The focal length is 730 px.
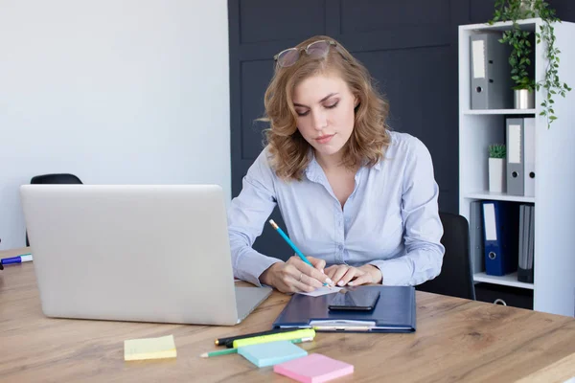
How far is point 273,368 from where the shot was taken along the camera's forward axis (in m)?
1.15

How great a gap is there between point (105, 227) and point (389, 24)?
9.88 ft

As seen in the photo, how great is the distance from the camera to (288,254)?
15.3ft

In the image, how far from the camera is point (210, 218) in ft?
4.33

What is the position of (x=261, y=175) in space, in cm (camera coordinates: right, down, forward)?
(-8, -5, 216)

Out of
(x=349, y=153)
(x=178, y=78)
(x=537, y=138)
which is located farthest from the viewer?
(x=178, y=78)

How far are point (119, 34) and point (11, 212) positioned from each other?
3.92 ft

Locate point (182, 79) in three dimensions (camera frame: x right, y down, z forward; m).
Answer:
(-0.66, -0.70, 4.57)

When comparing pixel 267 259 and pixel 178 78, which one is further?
pixel 178 78

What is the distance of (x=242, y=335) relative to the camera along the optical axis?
1.29m

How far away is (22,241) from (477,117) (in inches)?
93.9

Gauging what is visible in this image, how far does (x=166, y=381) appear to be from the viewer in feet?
3.65

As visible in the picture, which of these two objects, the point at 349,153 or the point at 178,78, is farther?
the point at 178,78

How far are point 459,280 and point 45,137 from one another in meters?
2.56

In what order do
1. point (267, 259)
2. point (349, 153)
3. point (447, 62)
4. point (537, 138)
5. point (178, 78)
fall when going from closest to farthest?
point (267, 259), point (349, 153), point (537, 138), point (447, 62), point (178, 78)

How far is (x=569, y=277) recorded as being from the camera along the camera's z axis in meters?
3.41

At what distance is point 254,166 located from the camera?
7.16 ft

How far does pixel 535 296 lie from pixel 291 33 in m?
2.25

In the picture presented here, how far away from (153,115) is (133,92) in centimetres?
20

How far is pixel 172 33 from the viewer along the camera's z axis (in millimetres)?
4492

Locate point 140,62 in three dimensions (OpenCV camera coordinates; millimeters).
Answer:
(-872, -764, 4312)

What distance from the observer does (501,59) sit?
3377mm

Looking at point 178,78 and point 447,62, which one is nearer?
point 447,62
